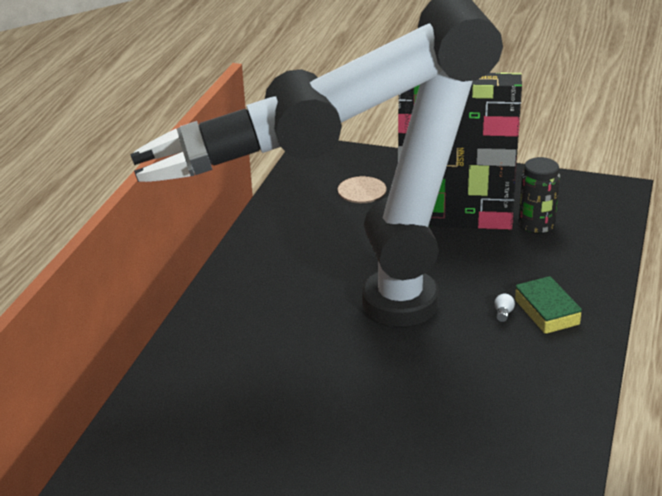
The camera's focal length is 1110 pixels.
Of the bulb at (504, 306) and the coaster at (362, 189), which sits deeper in the scene?
Answer:
I think the coaster.
How far back from the lens is the sponge at (548, 304)? Measure in meters.
Answer:
The depth is 1.71 meters.
depth check: the surface at (430, 60) beyond the surface at (159, 31)? (Y/N)
Answer:
N
What's the depth of the jar at (539, 195) in this frame? Measure in meters.
Answer:
I'd estimate 1.88 meters.
Distance of the surface at (541, 204) from the lens? Measure in meters.
Answer:
Approximately 1.89 meters.
Find the distance between the surface at (457, 160) and the camera. Measure in meters.
Answer:
It's about 1.87 meters away.
is the surface at (397, 222) nearer to camera compared to the surface at (539, 215)
(Y/N)
Answer:
Y
How far away does the surface at (505, 85) sit from the point where this was shot? Measure in meters.
Answer:
Around 1.79 meters.
